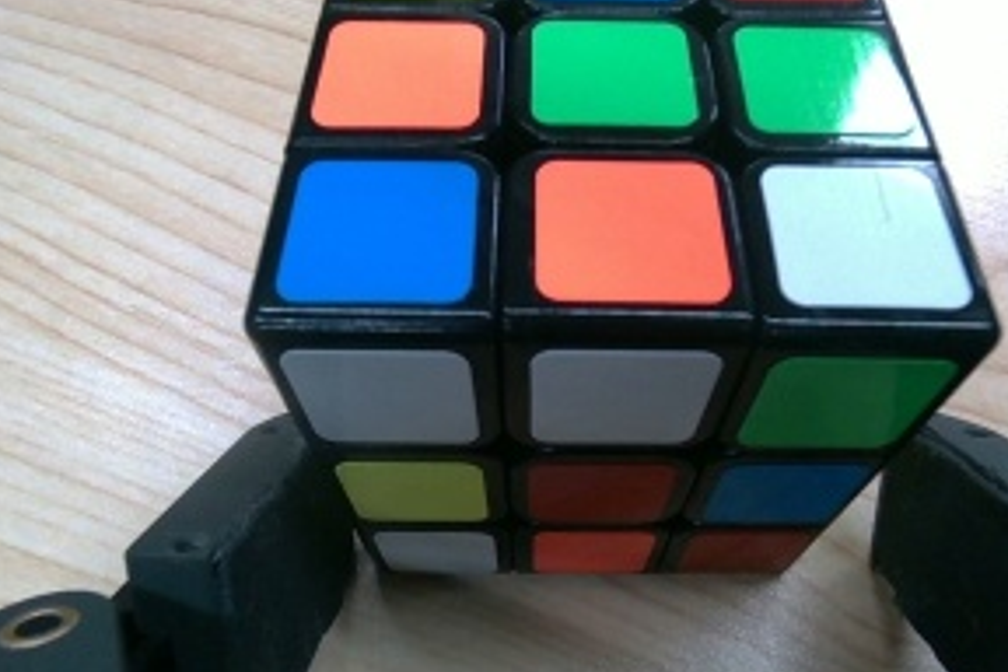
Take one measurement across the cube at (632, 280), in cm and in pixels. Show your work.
Actual span ≈ 5.0 cm
Endpoints: (257, 280), (981, 280)
Apparent span = 981 − 257 = 724 px
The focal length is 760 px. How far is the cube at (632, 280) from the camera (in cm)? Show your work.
Depth = focal length × actual span ÷ apparent span = 760 × 5.0 ÷ 724 = 5.2 cm
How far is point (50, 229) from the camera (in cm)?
13.4
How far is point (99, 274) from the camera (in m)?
0.129
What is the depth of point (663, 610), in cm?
10.2
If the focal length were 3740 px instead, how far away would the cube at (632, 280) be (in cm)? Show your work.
Depth = focal length × actual span ÷ apparent span = 3740 × 5.0 ÷ 724 = 25.8 cm
